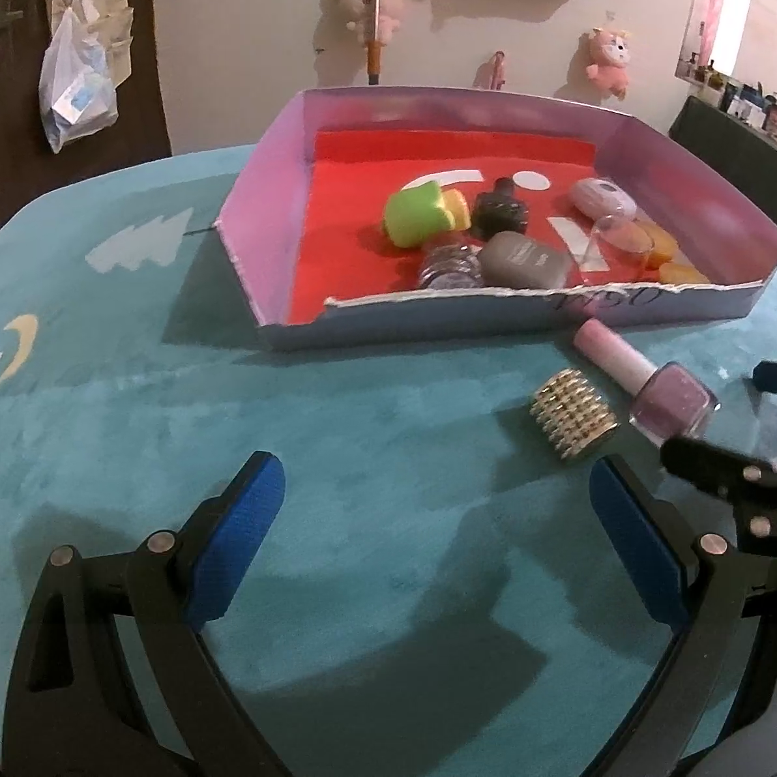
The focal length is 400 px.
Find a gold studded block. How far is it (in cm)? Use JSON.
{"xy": [570, 411], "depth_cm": 14.3}
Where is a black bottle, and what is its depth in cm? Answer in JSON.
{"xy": [497, 211], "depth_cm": 23.3}
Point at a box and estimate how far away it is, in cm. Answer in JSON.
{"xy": [729, 240], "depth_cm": 23.5}
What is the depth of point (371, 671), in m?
0.094
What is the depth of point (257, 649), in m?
0.092
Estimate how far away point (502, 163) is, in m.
0.325
